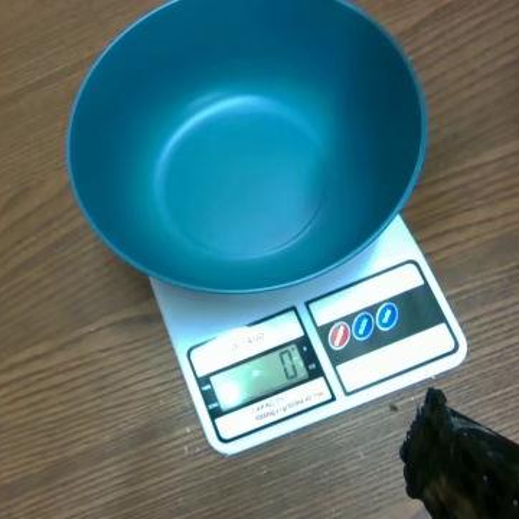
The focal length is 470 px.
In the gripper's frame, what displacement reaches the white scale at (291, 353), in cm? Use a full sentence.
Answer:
Using the gripper's own axes, the move from the fingertips to the white scale at (291, 353) is 5.5 cm to the right, 9.2 cm down and 14.4 cm forward.
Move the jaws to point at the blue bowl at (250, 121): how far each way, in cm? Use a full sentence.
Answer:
In the plane perpendicular to the gripper's axis, the tool must move to align with the blue bowl by 3.4 cm to the right and 2.1 cm up.
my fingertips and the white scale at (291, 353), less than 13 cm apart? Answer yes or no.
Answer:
no
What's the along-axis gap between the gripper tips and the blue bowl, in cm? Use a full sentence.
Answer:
Measured along the approach axis, the fingertips are short of the blue bowl by 22.8 cm.
